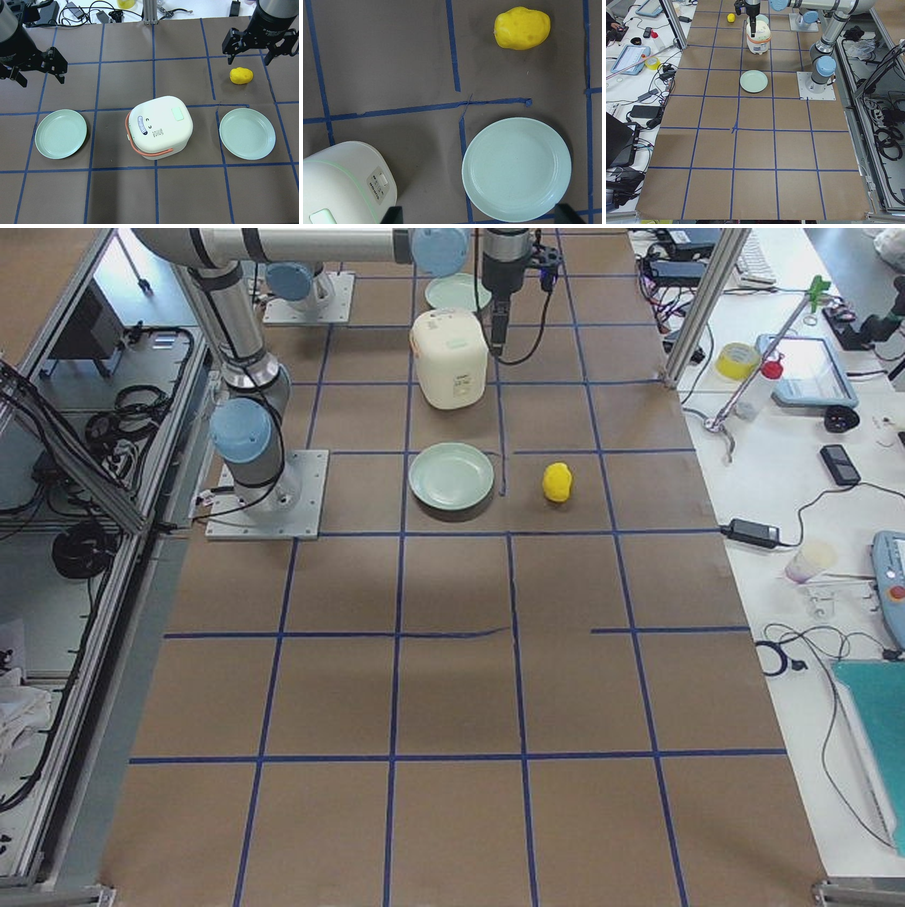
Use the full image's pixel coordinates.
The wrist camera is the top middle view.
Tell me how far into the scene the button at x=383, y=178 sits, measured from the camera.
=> The button at x=383, y=178 is at a depth of 40 centimetres.
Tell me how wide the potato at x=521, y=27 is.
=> The potato at x=521, y=27 is roughly 9 centimetres across.
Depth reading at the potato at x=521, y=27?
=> The photo places the potato at x=521, y=27 at a depth of 38 centimetres.
